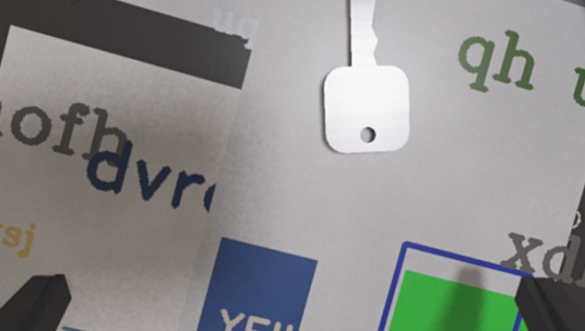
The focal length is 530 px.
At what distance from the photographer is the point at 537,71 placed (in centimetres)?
13.0

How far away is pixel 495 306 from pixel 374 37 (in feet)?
0.242

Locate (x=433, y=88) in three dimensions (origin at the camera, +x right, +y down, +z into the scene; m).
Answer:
(0.034, -0.019, 0.128)

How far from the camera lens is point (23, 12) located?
0.395 feet

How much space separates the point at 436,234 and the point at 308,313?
0.122 feet

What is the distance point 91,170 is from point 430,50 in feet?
0.278

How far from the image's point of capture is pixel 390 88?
12.4 centimetres

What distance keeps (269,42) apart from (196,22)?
17mm

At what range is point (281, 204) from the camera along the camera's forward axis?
0.127 metres

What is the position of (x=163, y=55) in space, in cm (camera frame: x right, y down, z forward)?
(-3.0, -2.5, 12.3)

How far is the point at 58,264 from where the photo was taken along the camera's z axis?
12.5cm

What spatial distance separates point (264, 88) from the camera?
0.125 metres

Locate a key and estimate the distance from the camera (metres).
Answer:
(364,81), 0.123 metres

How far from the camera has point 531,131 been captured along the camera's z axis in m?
0.131

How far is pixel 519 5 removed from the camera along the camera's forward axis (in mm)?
128
